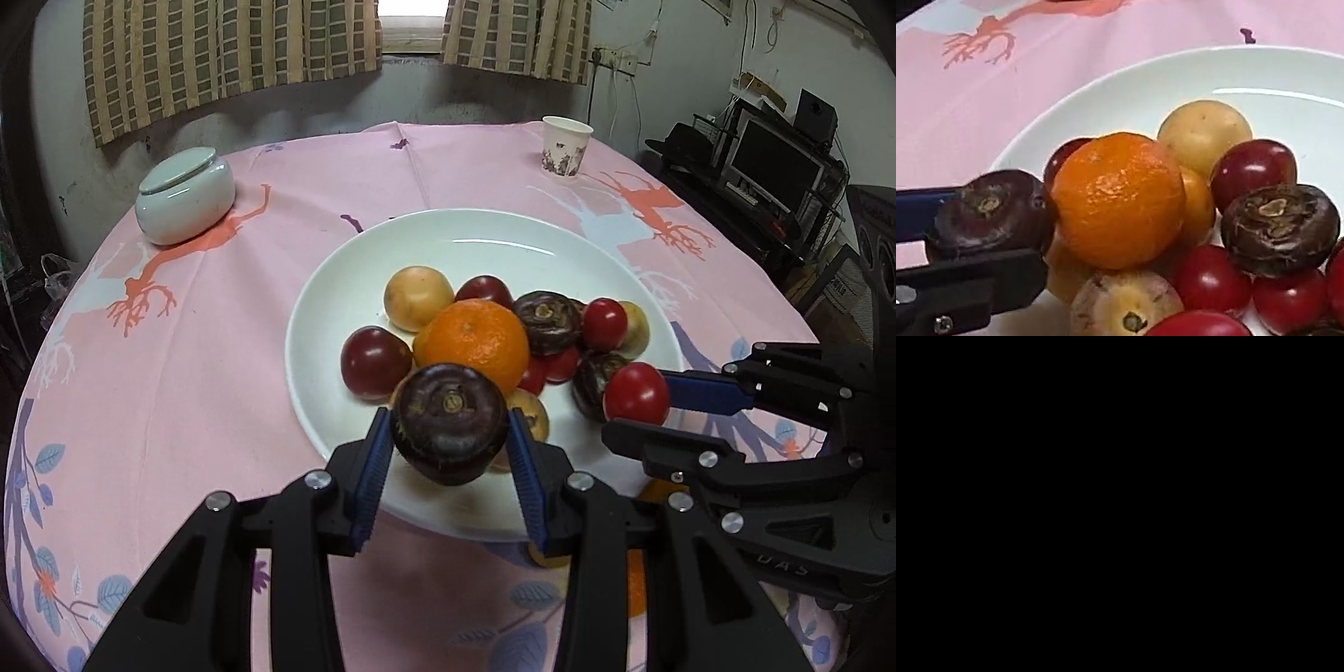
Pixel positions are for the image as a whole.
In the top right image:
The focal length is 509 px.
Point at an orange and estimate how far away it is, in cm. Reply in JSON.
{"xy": [1119, 198], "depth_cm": 15.8}
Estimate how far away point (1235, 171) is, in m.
0.21
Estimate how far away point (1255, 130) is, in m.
0.27
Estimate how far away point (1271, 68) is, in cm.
27.9
